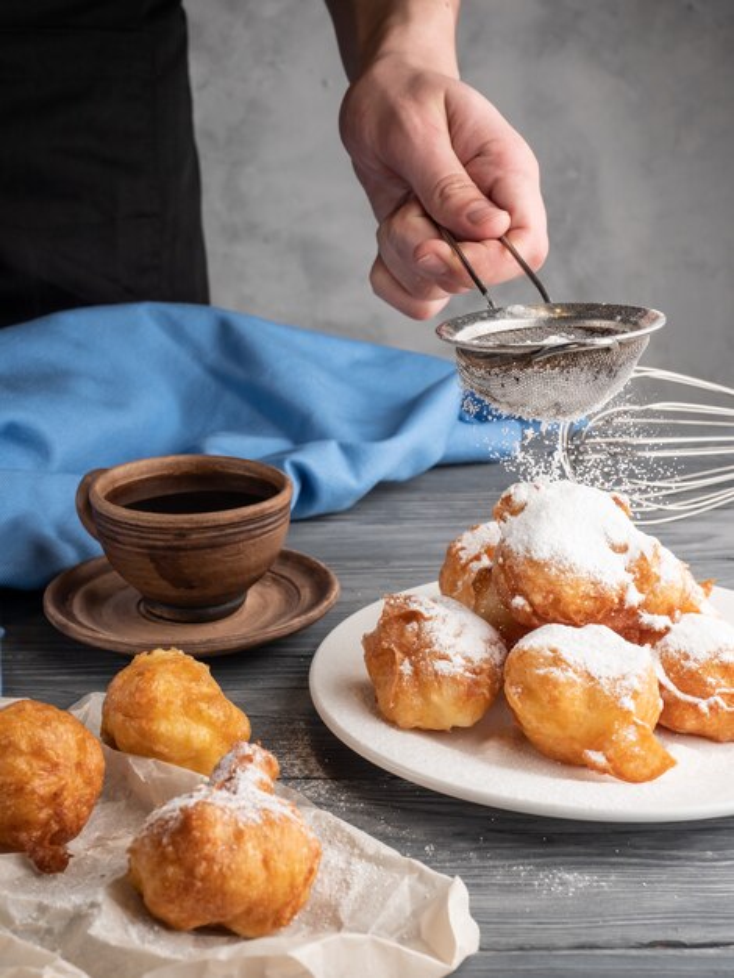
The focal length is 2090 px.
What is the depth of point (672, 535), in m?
1.039
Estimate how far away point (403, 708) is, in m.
0.786
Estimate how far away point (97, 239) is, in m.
1.272
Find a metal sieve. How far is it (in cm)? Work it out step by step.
Pixel: (547, 350)
Edges: (441, 338), (639, 358)
Apparent span = √((639 − 441)² + (358 − 338)²) = 199 px
Physical span ≈ 8.7 cm
Depth = focal length × physical span ÷ apparent span = 2090 × 8.7 ÷ 199 = 91.4 cm
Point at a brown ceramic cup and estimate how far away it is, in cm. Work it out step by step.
Pixel: (188, 528)
Edges: (80, 517), (285, 538)
Apparent span = √((285 − 80)² + (538 − 517)²) = 206 px
Physical span ≈ 8.8 cm
Depth = focal length × physical span ÷ apparent span = 2090 × 8.8 ÷ 206 = 89.3 cm
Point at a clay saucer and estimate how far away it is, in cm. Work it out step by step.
Pixel: (138, 631)
Edges: (47, 616), (334, 600)
Apparent span = √((334 − 47)² + (616 − 600)²) = 287 px
Physical span ≈ 12.8 cm
Depth = focal length × physical span ÷ apparent span = 2090 × 12.8 ÷ 287 = 93.2 cm
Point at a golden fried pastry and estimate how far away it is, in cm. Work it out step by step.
Pixel: (584, 561)
Edges: (495, 517), (697, 606)
Apparent span = √((697 − 495)² + (606 − 517)²) = 221 px
Physical span ≈ 8.5 cm
Depth = focal length × physical span ÷ apparent span = 2090 × 8.5 ÷ 221 = 80.4 cm
